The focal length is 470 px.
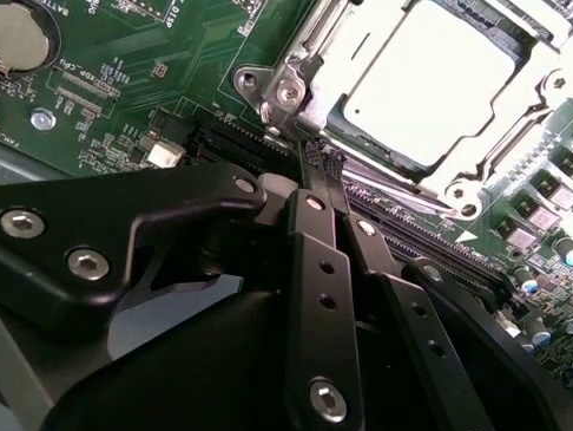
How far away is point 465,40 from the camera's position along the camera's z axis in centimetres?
13.4

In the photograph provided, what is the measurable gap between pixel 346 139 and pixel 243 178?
5.4cm

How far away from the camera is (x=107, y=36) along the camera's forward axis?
13.8 cm

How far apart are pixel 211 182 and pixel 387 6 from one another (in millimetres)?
72

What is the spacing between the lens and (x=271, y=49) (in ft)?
0.46

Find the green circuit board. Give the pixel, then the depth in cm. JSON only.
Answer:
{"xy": [172, 21], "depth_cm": 13.6}

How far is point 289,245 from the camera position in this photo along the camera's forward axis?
0.10 meters

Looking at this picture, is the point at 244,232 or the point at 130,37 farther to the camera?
the point at 130,37

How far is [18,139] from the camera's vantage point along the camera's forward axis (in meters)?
0.16

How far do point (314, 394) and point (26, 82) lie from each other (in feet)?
0.45

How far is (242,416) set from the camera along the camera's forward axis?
0.220 ft

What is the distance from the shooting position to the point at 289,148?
15.8 cm

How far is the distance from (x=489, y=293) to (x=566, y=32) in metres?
0.10

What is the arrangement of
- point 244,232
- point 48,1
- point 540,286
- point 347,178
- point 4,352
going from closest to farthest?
1. point 4,352
2. point 244,232
3. point 48,1
4. point 347,178
5. point 540,286

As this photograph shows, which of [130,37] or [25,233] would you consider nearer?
[25,233]

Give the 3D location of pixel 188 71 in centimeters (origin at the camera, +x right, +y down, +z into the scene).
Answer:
(-3.1, -4.5, 14.4)

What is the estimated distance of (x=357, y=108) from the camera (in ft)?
0.47

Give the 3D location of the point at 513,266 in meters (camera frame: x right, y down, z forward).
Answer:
(0.092, 0.020, 0.191)
